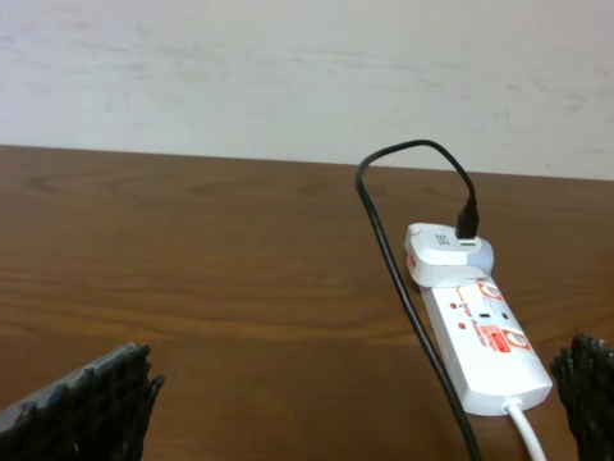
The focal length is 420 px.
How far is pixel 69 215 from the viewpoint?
1.524 feet

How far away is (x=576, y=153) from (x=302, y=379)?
0.573 metres

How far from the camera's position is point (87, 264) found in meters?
0.394

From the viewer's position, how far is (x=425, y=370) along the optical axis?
0.295 m

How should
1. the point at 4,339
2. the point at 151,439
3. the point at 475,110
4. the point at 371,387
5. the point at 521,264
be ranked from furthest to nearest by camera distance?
the point at 475,110, the point at 521,264, the point at 4,339, the point at 371,387, the point at 151,439

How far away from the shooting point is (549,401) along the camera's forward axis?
0.268 meters

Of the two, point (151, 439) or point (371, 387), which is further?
point (371, 387)

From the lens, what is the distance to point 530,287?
0.382 meters

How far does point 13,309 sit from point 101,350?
0.094 m

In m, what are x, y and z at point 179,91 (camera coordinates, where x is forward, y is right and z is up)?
(0.560, -0.166, 0.182)

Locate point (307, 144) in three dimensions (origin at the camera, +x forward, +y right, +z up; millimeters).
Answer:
(600, 2, 124)

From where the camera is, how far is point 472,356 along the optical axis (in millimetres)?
278

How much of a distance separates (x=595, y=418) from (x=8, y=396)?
0.324m

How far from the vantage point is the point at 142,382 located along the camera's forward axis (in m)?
0.097

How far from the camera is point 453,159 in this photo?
0.564 m

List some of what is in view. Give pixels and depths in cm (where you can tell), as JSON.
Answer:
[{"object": "white adapter", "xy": [443, 250], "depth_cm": 33.9}, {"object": "black cable", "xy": [415, 319]}, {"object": "socket", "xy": [482, 336], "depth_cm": 29.2}]

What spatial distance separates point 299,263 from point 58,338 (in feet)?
0.655

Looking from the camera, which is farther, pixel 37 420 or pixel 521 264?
pixel 521 264
